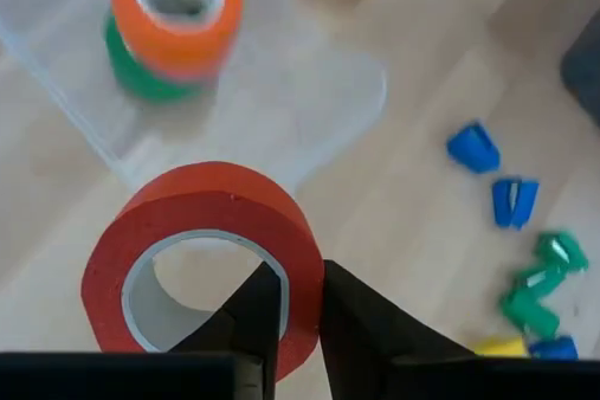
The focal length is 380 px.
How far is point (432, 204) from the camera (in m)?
0.29
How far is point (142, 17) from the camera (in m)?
0.18
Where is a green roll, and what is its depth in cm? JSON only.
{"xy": [142, 83], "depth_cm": 23.5}
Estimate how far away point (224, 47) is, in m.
0.20
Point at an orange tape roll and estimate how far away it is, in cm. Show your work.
Pixel: (179, 27)
Edge pixels: (123, 37), (233, 37)
Span in the image = 233 − 123 = 110 px
True span ≈ 5.5 cm
Distance = focal length × true span / span in the image = 380 × 5.5 / 110 = 19.0 cm
